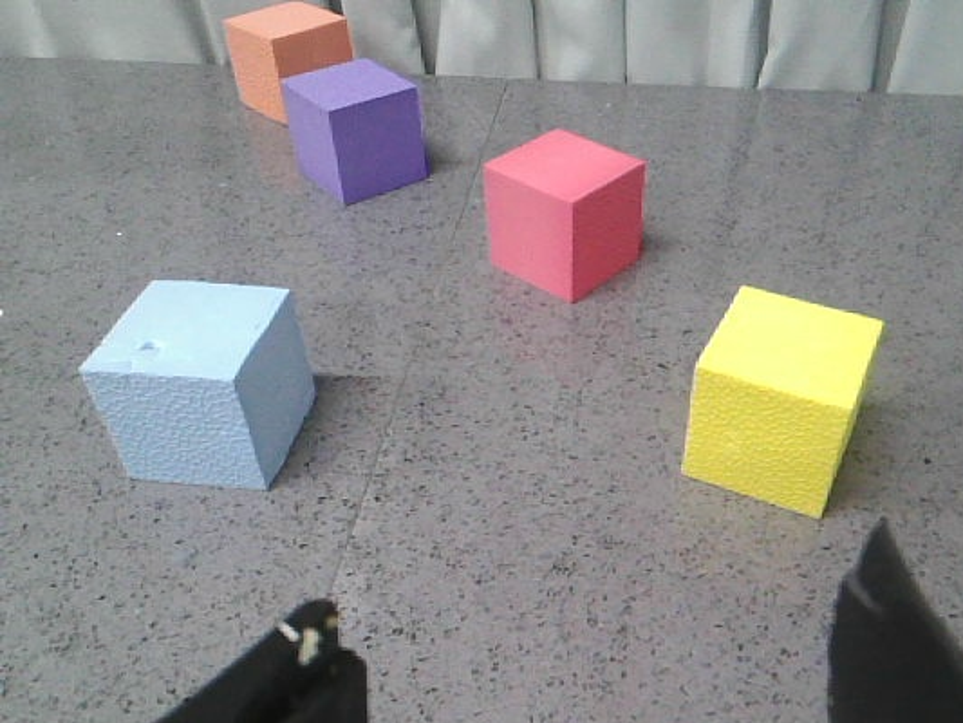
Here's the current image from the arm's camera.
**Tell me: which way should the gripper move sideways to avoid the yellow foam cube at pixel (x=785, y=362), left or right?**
left

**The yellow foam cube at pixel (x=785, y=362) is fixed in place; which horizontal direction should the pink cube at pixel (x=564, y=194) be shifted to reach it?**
right

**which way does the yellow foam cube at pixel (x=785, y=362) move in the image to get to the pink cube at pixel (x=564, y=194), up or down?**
up

